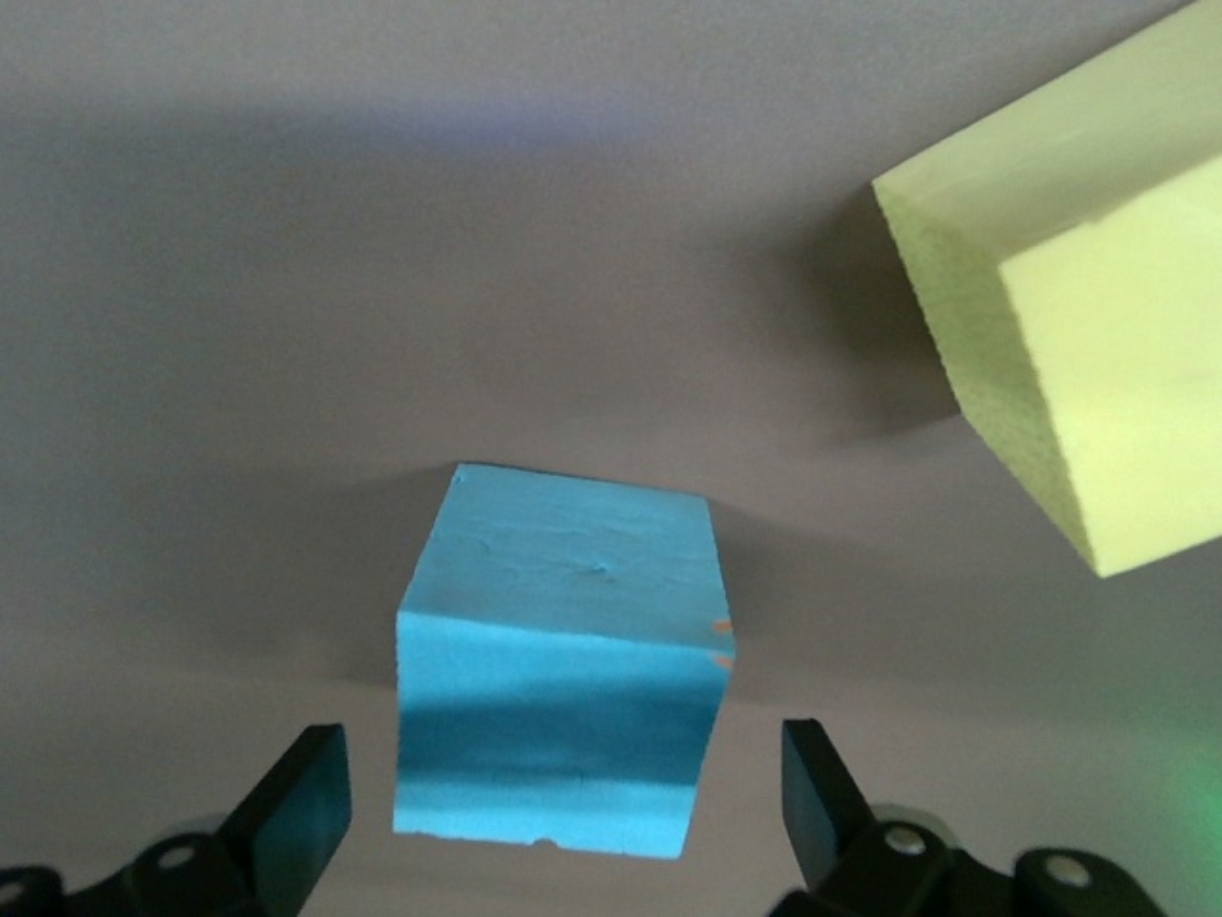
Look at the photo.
The light blue block less wide than 4 inches?
Answer: Yes
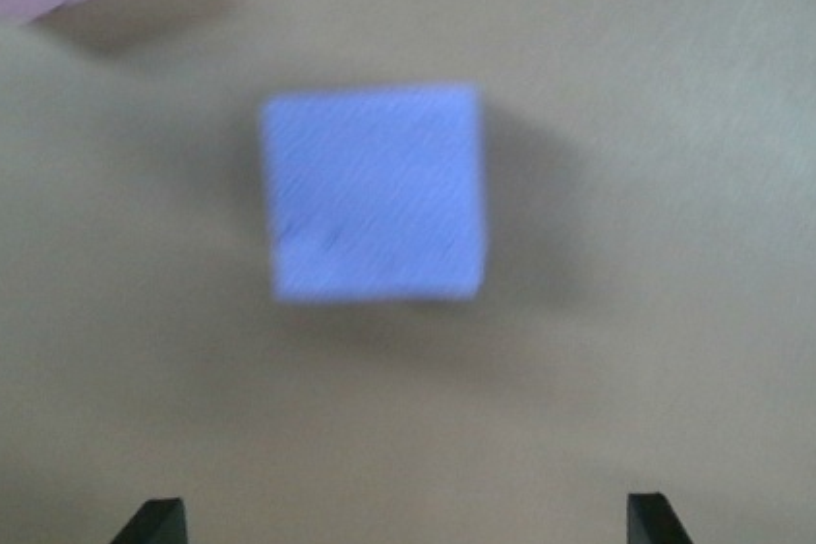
The purple block less wide than 2 inches?
Answer: No
